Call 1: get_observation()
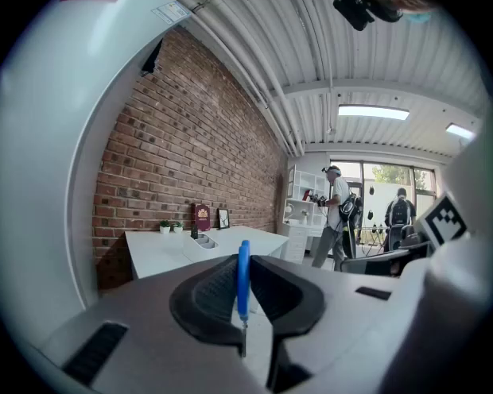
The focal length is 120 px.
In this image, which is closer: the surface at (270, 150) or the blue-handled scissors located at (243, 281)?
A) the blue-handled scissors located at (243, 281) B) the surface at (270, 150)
A)
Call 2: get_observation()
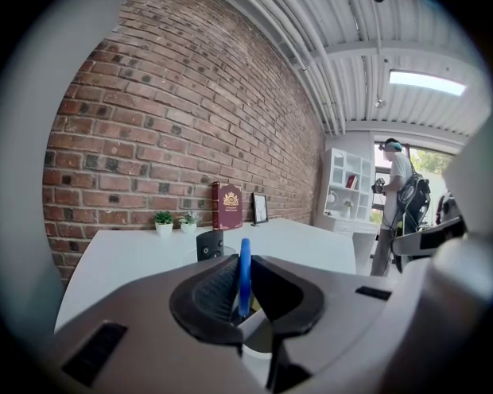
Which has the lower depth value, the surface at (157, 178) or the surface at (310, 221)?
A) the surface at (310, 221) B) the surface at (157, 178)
B)
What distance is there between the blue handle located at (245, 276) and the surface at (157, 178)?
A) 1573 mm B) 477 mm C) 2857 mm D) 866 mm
B)
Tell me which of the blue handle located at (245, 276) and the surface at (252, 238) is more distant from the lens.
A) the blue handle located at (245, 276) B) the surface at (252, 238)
B)
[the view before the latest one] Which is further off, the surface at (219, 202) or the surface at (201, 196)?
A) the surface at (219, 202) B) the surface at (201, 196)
A)
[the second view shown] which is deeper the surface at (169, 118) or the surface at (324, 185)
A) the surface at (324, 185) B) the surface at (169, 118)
A)
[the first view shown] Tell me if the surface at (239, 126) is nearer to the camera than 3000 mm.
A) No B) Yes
B)
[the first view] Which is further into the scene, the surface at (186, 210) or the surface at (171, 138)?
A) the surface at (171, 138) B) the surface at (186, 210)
B)
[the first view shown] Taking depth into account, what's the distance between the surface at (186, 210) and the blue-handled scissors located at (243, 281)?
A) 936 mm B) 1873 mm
A)
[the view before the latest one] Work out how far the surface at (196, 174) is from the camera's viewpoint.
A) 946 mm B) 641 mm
A)
